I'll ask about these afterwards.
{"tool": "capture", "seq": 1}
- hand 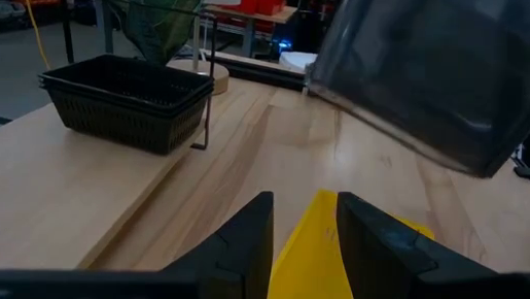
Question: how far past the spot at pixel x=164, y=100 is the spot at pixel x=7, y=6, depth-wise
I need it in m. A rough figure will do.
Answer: 3.14 m

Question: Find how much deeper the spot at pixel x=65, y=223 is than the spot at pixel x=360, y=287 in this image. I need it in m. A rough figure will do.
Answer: 0.21 m

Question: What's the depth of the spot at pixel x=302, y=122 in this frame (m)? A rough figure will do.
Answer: 0.64 m

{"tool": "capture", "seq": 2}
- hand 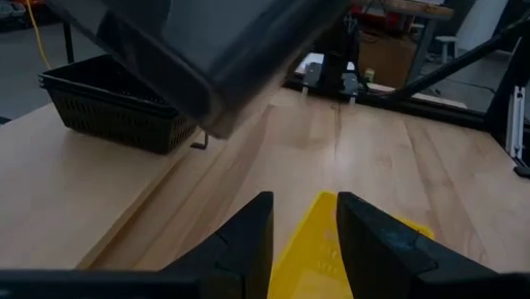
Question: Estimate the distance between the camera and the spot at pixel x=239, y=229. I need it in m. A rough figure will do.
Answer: 0.08 m

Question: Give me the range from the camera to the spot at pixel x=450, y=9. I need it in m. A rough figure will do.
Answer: 2.07 m

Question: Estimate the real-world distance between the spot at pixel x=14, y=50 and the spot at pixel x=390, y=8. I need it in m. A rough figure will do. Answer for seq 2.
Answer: 3.50 m

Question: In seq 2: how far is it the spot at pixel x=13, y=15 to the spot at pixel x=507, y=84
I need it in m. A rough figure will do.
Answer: 4.56 m

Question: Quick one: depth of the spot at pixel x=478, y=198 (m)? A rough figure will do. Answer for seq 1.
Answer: 0.49 m

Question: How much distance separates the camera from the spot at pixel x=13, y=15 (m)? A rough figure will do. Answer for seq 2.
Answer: 3.66 m

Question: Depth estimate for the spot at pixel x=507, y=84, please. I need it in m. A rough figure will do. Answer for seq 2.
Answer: 0.69 m

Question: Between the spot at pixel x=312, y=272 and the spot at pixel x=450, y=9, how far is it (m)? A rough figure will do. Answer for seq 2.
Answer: 2.32 m

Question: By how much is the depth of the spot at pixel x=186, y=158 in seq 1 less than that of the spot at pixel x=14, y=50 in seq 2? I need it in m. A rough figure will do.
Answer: 2.90 m

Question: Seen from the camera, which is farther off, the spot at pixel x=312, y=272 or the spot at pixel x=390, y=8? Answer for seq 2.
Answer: the spot at pixel x=390, y=8

